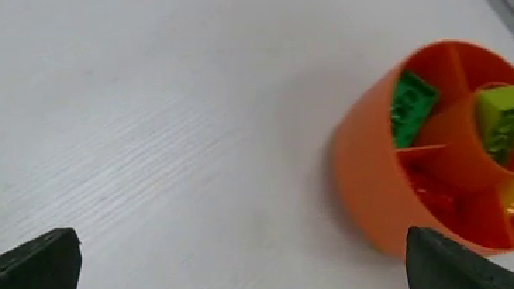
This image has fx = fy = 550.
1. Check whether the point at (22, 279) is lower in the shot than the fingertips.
Yes.
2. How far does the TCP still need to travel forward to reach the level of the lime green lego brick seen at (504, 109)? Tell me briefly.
Around 6.3 in to go.
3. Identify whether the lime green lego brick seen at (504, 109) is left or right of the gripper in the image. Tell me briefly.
Right, judging by the image.
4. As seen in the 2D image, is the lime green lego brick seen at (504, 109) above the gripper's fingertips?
Yes.
